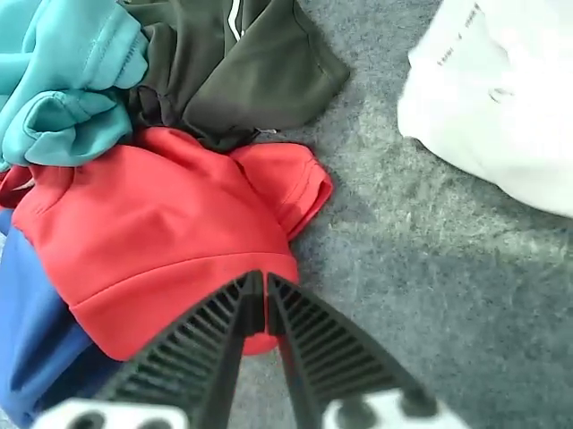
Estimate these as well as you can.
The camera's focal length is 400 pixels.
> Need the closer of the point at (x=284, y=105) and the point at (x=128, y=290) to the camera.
The point at (x=128, y=290)
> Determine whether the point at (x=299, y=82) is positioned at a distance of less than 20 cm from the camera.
Nope
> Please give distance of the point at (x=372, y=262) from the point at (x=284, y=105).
Around 12.2 cm
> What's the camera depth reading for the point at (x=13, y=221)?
Around 21.9 cm
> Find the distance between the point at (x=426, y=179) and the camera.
Around 27.7 cm
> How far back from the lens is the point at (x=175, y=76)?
Around 25.8 cm
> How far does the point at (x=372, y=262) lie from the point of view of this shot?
Around 27.5 cm
